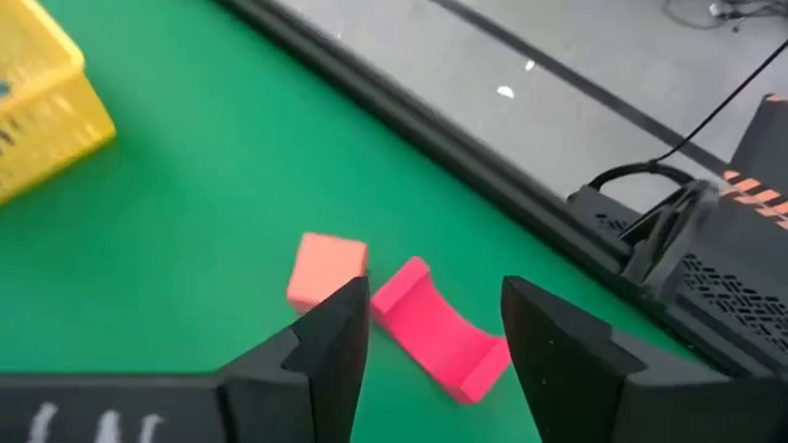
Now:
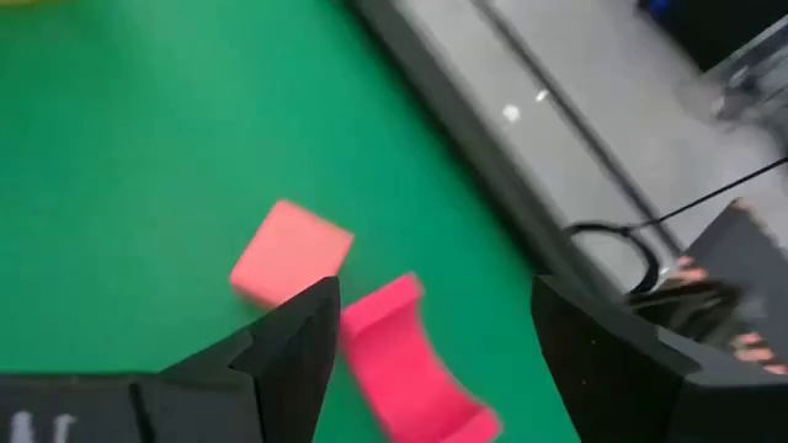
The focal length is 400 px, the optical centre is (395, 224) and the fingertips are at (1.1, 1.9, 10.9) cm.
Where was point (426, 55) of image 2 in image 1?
[396, 99]
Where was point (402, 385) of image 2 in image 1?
[433, 340]
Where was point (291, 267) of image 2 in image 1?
[327, 277]
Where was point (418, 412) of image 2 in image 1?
[448, 355]
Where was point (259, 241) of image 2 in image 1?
[299, 266]
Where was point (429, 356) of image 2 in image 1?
[449, 313]
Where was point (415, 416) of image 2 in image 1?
[445, 358]
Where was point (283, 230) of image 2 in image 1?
[314, 253]
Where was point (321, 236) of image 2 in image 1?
[343, 250]
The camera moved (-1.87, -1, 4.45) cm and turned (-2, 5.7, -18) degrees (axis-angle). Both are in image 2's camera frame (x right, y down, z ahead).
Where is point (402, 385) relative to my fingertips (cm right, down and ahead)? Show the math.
In image 1: (433, 340)
Lens distortion: small
With the camera's turn undone = (433, 340) rotated by (2, -5.7, 18) degrees = (358, 325)
Disparity in y = 325 - 385 = -60 px
Pixels from centre = 325 - 224 = 101 px
Depth = (focal length · move down - pixels from centre · move ahead) / disparity = (400 · (-1) - 101 · 4.45) / (-60) = (-400 - 449.45) / (-60) = -849.45 / (-60) = 14.2 cm
Right of the camera = (x - centre x) · depth / focal length = (402 - 395) · 14.2 / 400 = 0.2 cm
Down from the camera = (y - centre y) · depth / focal length = (385 - 224) · 14.2 / 400 = 5.7 cm
From the fingertips = (right, down, depth) - fingertips = (0.2, 5.7, 14.2) - (1.1, 1.9, 10.9) = (-0.9, 3.8, 3.3) cm
Between the fingers? no
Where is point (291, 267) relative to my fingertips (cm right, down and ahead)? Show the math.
In image 1: (327, 277)
Lens distortion: small
With the camera's turn undone = (327, 277) rotated by (2, -5.7, 18) degrees = (275, 234)
Disparity in y = 234 - 267 = -33 px
Pixels from centre = 234 - 224 = 10 px
Depth = (focal length · move down - pixels from centre · move ahead) / disparity = (400 · (-1) - 10 · 4.45) / (-33) = (-400 - 44.5) / (-33) = -444.5 / (-33) = 13.5 cm
Right of the camera = (x - centre x) · depth / focal length = (291 - 395) · 13.5 / 400 = -3.5 cm
Down from the camera = (y - centre y) · depth / focal length = (267 - 224) · 13.5 / 400 = 1.5 cm
From the fingertips = (right, down, depth) - fingertips = (-3.5, 1.5, 13.5) - (1.1, 1.9, 10.9) = (-4.6, -0.4, 2.6) cm
Between the fingers? no
